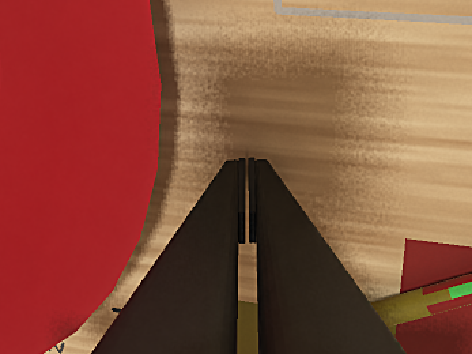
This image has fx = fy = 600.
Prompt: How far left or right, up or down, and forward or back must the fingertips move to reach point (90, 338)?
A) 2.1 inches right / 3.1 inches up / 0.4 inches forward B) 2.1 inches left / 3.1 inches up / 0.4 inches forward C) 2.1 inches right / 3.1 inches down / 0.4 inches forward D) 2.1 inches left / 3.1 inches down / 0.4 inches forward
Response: D) 2.1 inches left / 3.1 inches down / 0.4 inches forward

